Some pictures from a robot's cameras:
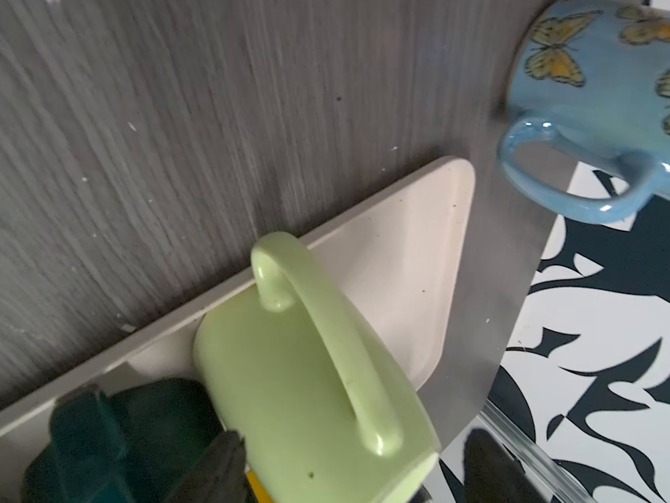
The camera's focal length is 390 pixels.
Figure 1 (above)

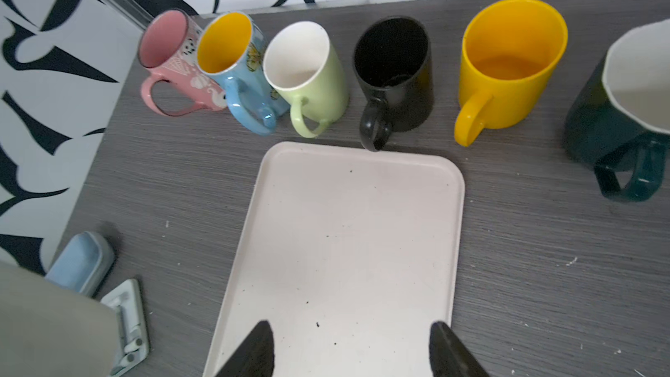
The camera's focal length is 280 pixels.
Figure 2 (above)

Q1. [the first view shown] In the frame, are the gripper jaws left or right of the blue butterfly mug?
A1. Left.

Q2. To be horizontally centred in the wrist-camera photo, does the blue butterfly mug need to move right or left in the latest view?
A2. Right.

